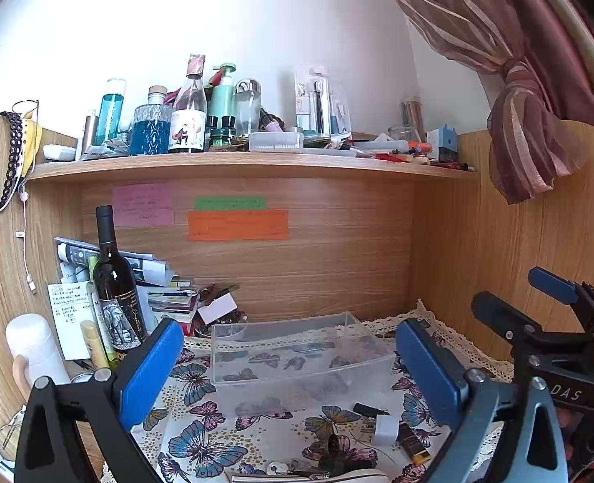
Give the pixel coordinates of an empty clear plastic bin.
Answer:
[298, 356]

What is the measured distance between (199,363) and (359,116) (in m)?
0.62

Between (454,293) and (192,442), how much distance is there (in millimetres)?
531

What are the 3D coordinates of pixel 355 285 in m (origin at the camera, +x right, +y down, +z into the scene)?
(0.143, 0.106, 0.602)

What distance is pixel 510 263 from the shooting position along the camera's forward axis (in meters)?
0.32

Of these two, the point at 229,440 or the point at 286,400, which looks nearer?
the point at 229,440

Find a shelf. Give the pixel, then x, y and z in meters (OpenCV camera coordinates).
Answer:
[247,161], at (-0.058, -0.096, 0.290)

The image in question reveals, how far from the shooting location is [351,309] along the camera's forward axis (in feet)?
2.00

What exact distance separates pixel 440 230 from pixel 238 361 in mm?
495

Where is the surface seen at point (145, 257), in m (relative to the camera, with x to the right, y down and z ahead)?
(-0.245, 0.025, 0.363)

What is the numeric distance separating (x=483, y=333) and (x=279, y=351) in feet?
1.31

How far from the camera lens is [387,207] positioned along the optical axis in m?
0.58

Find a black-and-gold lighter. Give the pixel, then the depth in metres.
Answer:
[411,444], 0.226 metres

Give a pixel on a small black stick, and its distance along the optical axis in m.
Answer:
(366, 410), 0.298 m

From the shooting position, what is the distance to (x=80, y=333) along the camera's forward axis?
0.31 metres

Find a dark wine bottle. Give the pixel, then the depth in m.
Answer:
[117,286], 0.301 m

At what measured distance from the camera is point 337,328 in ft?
1.65

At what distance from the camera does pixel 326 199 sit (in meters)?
0.55

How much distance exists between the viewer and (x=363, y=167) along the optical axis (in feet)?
1.07

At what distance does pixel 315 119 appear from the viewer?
47.3 centimetres

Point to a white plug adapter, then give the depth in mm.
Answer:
[384, 430], 228 mm

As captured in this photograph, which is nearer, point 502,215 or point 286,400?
point 286,400

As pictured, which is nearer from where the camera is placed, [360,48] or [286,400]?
[286,400]
